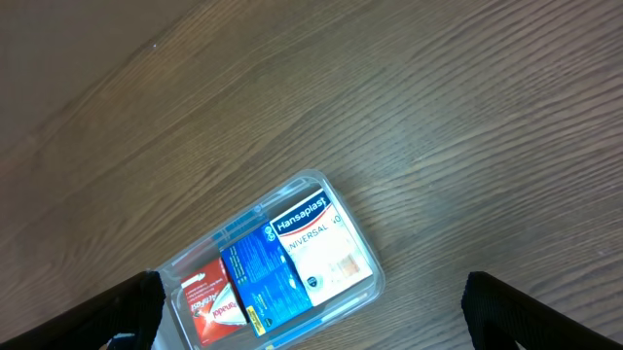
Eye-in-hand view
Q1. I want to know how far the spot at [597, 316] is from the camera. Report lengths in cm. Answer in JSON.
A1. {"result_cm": 29.6}

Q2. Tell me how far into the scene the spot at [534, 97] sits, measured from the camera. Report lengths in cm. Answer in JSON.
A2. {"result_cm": 33.0}

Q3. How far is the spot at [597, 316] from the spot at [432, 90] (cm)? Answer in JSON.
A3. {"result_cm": 27.3}

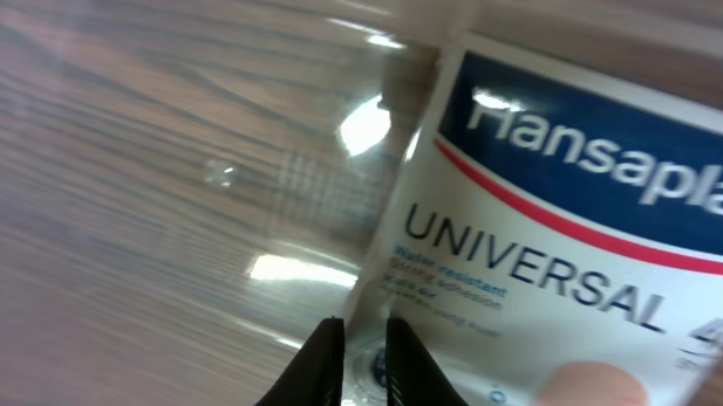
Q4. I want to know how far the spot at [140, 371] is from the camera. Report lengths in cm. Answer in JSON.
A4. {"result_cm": 16.0}

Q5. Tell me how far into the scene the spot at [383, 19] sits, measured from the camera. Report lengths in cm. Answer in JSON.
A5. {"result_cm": 11.3}

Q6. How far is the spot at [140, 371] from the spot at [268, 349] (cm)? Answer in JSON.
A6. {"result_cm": 6.2}

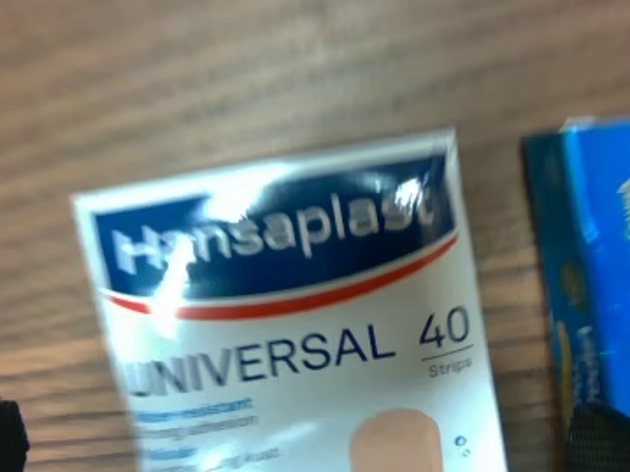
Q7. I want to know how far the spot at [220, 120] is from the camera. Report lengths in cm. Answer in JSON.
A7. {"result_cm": 14.9}

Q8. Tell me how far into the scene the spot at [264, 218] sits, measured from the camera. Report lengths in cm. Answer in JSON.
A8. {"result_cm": 11.5}

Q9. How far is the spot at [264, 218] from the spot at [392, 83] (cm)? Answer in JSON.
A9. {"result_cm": 5.7}

